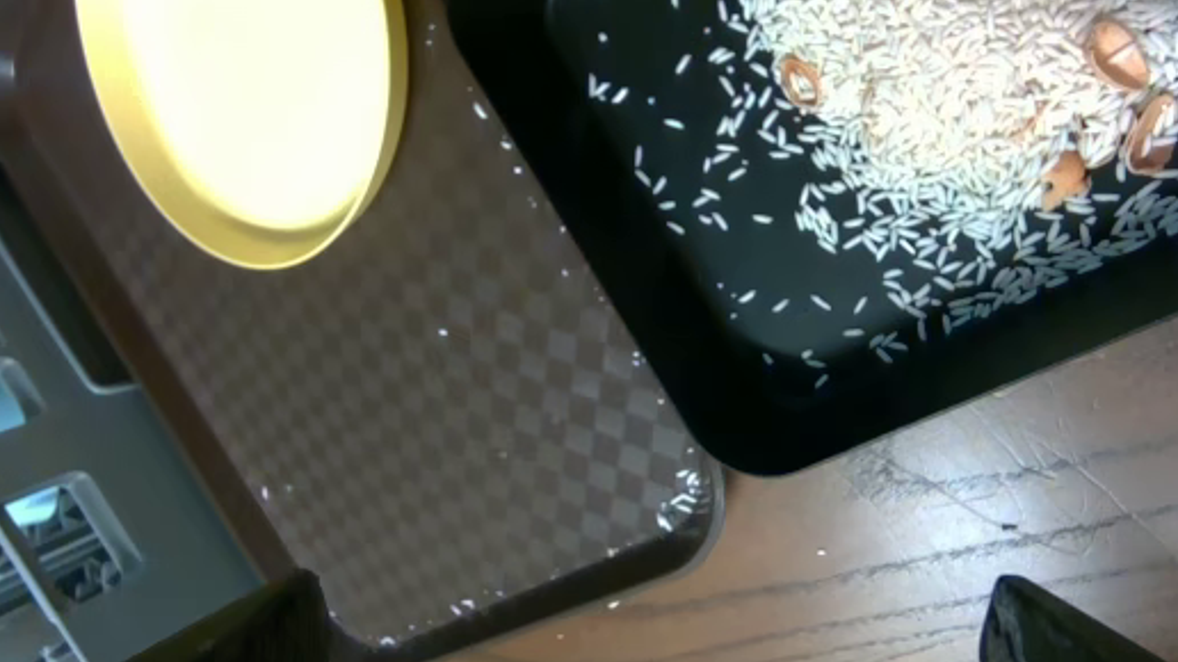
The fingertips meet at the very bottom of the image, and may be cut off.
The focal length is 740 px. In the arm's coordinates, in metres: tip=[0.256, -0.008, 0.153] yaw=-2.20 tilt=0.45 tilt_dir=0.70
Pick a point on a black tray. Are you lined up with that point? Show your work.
Black tray: at (772, 423)
Where the gripper would land: (869, 330)
Offset right in the image ≈ -0.027 m
Offset up in the image ≈ -0.033 m
Image right, in the arm's axes = (cos(yaw), sin(yaw)) = (cos(-2.20), sin(-2.20)) = (-0.589, -0.808)
Image up, in the arm's axes = (-sin(yaw), cos(yaw)) = (0.808, -0.589)
Move = offset right × image right + offset up × image up = -0.027 × (-0.589, -0.808) + (-0.033) × (0.808, -0.589) = (-0.011, 0.041) m
Goal = tip + move = (0.256, -0.008) + (-0.011, 0.041) = (0.245, 0.033) m
Distance to move = √((-0.011)² + 0.041²) = 0.042 m
Lined up (within 0.02 m)? 0.042 ≥ 0.02, so no
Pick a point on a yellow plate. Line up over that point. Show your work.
Yellow plate: at (245, 49)
Where the gripper would land: (869, 330)
Offset right in the image ≈ -0.267 m
Offset up in the image ≈ 0.091 m
Image right, in the arm's axes = (cos(yaw), sin(yaw)) = (cos(-2.20), sin(-2.20)) = (-0.589, -0.808)
Image up, in the arm's axes = (-sin(yaw), cos(yaw)) = (0.808, -0.589)
Move = offset right × image right + offset up × image up = -0.267 × (-0.589, -0.808) + 0.091 × (0.808, -0.589) = (0.231, 0.162) m
Goal = tip + move = (0.256, -0.008) + (0.231, 0.162) = (0.487, 0.154) m
Distance to move = √(0.231² + 0.162²) = 0.282 m
Lined up before moving (within 0.02 m)? 0.282 ≥ 0.02, so no
